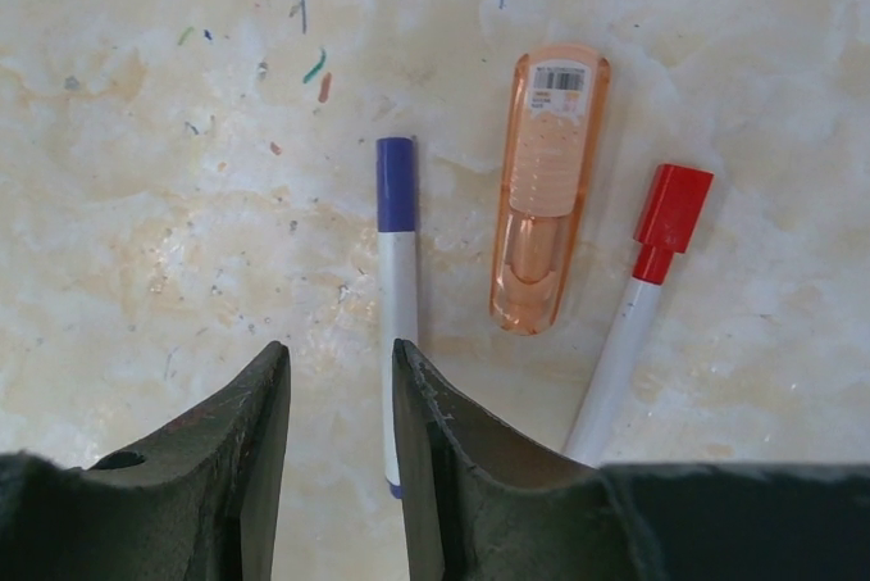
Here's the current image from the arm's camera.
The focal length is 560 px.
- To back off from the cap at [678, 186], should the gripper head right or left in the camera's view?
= left
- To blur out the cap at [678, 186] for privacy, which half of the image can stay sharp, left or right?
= left
